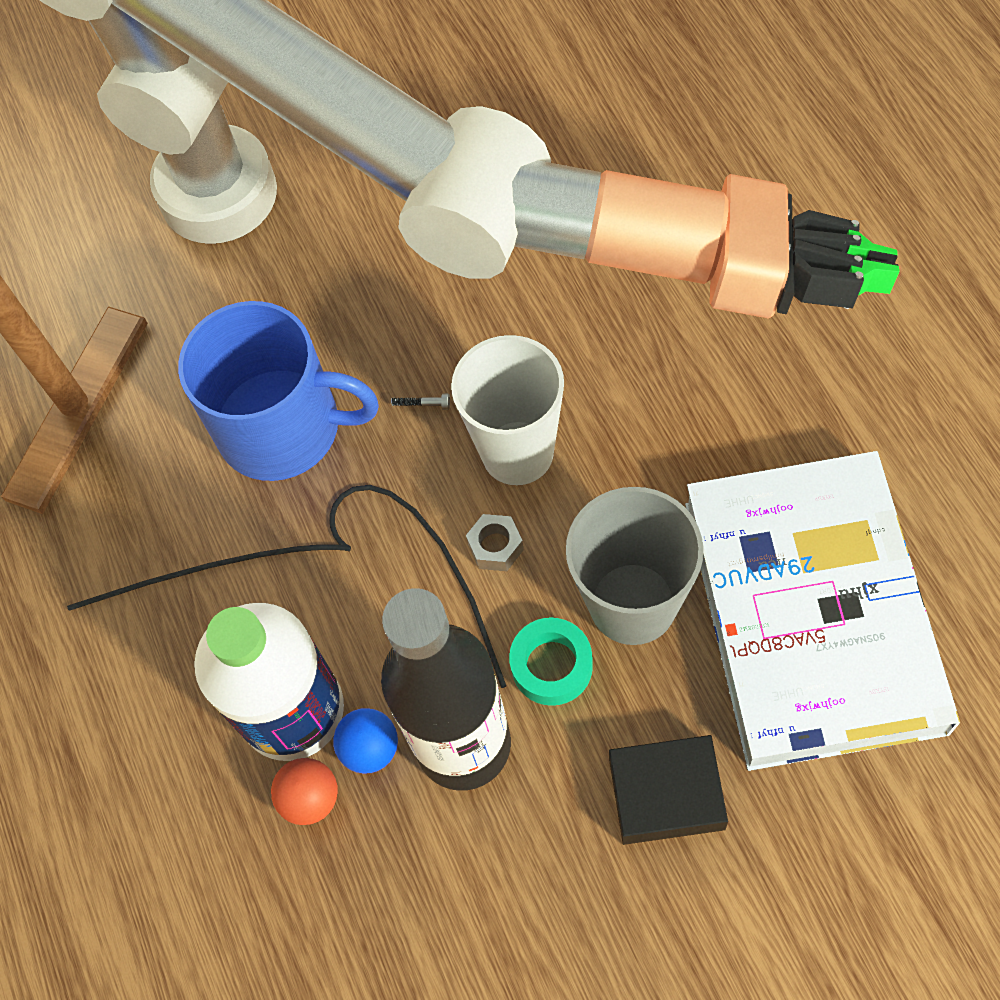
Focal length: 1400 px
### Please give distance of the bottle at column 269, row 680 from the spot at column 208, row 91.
406 millimeters

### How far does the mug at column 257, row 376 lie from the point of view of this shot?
988 millimeters

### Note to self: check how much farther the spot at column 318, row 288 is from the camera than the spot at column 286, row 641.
236 millimeters

